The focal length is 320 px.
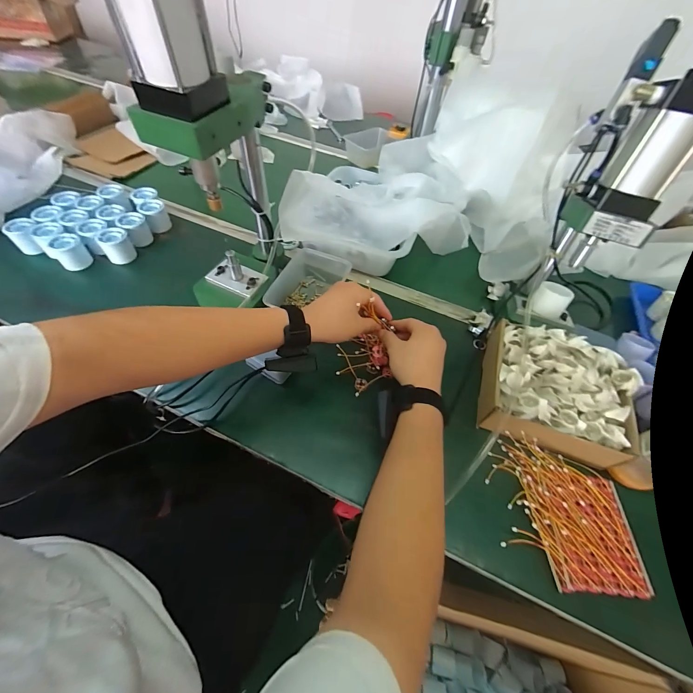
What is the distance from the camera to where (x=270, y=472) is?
1.707 feet

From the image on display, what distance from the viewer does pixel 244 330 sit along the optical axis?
0.385m

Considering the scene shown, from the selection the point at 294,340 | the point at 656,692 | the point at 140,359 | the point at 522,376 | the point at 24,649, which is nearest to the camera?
the point at 24,649

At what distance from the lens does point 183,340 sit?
1.180 feet

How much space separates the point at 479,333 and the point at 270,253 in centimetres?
43.6

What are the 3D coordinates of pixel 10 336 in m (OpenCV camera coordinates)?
(-0.293, -0.008, 0.275)

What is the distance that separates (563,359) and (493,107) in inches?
21.85

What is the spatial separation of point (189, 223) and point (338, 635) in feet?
2.715

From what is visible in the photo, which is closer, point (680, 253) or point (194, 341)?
point (194, 341)

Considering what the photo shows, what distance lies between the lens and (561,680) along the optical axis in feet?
2.385

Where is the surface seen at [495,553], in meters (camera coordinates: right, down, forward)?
(0.192, 0.267, 0.407)

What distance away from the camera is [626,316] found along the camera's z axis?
75.5 cm

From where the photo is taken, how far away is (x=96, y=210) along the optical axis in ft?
2.241

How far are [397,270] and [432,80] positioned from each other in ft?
1.565

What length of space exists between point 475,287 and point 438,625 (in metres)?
0.874

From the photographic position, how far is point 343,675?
0.218 meters

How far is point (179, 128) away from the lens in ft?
1.147

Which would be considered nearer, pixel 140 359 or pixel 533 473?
pixel 140 359

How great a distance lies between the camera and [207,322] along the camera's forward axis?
0.371 m

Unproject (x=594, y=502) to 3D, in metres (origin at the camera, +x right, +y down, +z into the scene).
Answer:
(0.334, 0.210, 0.425)

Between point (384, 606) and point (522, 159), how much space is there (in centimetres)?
86.1

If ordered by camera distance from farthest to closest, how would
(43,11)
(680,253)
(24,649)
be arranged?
(43,11) → (680,253) → (24,649)
